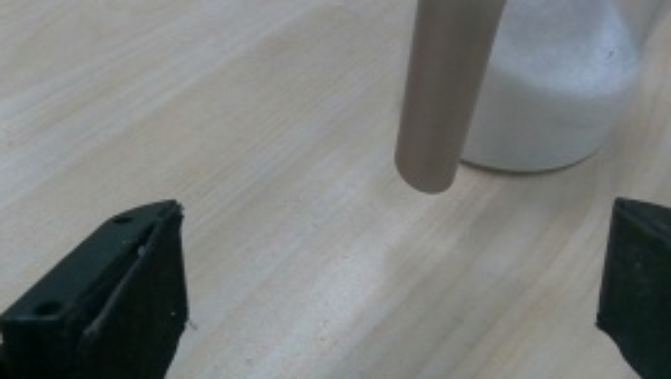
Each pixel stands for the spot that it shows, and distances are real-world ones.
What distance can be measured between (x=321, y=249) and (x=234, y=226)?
0.029 m

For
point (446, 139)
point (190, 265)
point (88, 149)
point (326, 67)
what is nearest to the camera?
point (446, 139)

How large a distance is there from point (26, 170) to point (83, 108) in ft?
0.102

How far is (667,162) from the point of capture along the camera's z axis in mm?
190

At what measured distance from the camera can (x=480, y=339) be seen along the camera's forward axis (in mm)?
151

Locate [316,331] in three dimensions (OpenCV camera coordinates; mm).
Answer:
(-5, 39, 153)

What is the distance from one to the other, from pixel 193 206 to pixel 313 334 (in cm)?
5.9

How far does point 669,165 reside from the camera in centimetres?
18.9

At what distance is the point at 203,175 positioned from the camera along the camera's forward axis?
0.613 feet

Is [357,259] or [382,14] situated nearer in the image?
[357,259]

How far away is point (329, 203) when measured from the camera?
180mm

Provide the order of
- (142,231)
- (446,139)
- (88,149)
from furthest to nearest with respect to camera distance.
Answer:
(88,149)
(446,139)
(142,231)

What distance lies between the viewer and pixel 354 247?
169mm

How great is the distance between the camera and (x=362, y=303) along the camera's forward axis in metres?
0.158

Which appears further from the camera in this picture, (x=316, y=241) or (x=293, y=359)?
(x=316, y=241)

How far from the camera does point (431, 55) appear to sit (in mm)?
122

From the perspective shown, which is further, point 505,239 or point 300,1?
point 300,1

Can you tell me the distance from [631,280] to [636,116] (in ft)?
0.465

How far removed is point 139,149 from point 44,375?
0.137 metres

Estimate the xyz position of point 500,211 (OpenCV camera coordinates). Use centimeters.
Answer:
(5.3, 0.7, 17.8)

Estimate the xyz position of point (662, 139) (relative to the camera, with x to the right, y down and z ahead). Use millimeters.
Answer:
(118, -18, 197)

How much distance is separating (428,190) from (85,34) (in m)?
0.167

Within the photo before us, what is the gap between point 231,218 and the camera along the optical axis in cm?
17.6
